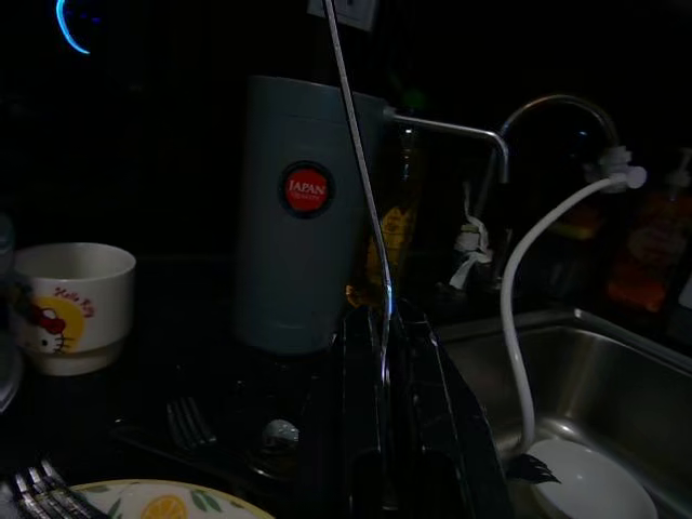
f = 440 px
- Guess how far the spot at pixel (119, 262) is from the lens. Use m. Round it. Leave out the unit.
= 0.36
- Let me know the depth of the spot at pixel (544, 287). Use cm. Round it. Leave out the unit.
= 74
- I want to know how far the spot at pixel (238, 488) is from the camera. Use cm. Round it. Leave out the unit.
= 25
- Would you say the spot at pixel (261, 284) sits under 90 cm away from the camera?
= Yes
